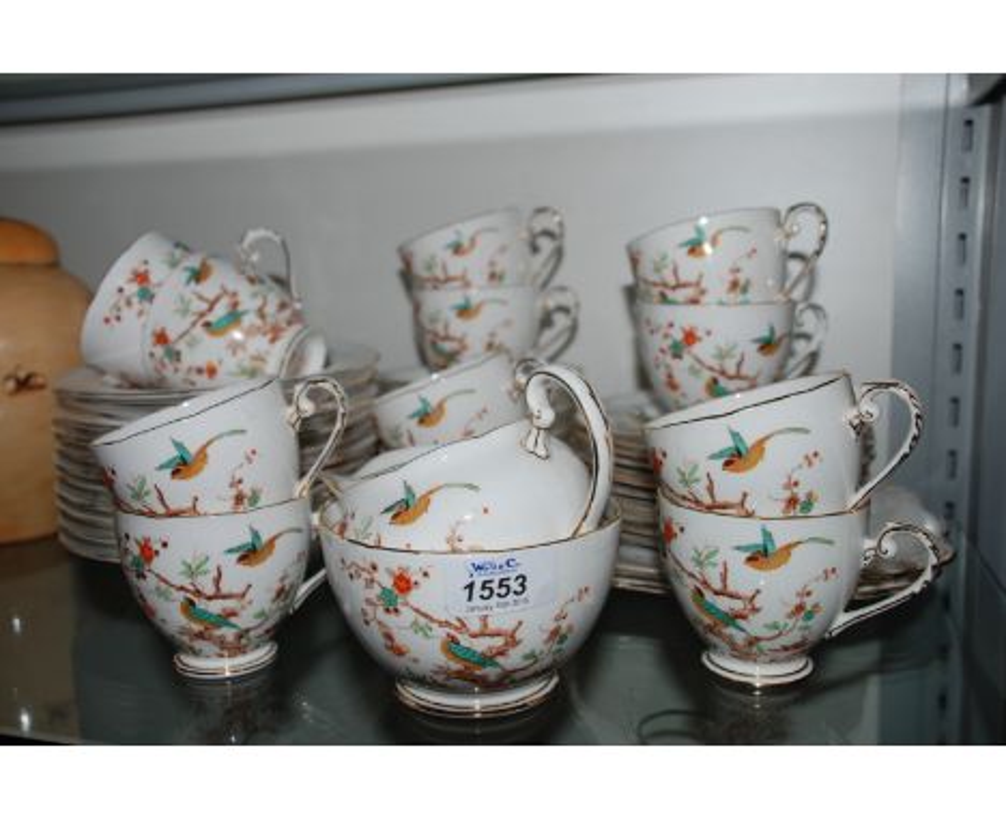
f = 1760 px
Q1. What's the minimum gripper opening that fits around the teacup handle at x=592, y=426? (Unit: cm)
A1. 3.2 centimeters

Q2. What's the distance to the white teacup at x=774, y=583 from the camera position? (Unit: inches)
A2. 26.9 inches

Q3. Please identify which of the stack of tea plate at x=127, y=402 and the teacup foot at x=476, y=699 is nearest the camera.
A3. the teacup foot

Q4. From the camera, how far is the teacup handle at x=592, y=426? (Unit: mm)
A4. 665 millimeters

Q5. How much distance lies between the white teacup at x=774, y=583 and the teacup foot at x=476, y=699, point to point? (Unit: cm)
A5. 12.5 centimeters

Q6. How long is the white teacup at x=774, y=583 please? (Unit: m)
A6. 0.102 meters

